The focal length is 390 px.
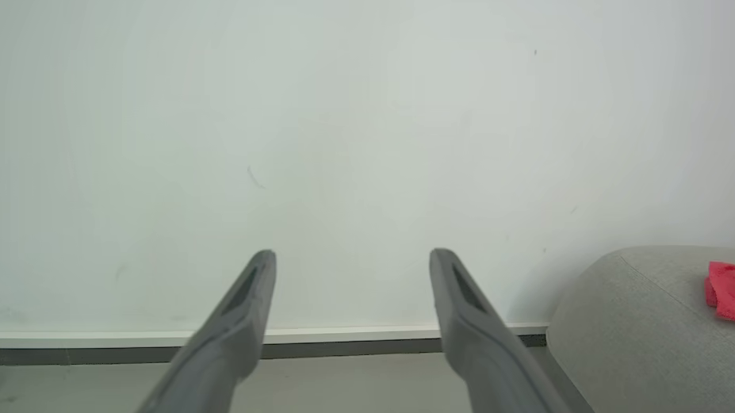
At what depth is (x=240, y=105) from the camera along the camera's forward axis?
1.656 feet

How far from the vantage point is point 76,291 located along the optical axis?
1.751 ft

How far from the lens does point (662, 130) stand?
0.682 m

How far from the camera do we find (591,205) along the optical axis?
709mm

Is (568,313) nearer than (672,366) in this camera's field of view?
No

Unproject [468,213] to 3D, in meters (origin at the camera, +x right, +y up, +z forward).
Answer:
(0.168, -0.013, 0.653)

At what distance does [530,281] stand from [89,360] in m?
0.798

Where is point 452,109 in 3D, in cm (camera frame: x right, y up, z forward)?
(12.2, 13.7, 57.7)

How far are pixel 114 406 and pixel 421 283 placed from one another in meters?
0.533

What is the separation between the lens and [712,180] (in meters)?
0.754

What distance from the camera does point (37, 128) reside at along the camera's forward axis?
45.2 centimetres

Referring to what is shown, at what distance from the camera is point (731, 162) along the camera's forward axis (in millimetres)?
746

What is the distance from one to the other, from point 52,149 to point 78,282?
0.649ft

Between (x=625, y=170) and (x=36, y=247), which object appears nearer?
(x=36, y=247)

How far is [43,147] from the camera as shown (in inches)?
18.14

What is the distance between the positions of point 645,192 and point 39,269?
1011 millimetres

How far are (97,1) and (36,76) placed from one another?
11.4 cm

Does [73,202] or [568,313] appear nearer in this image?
[73,202]

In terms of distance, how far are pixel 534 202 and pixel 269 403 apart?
56.0cm

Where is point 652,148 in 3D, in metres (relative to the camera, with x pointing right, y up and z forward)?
(0.495, 0.100, 0.692)

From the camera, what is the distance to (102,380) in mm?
560
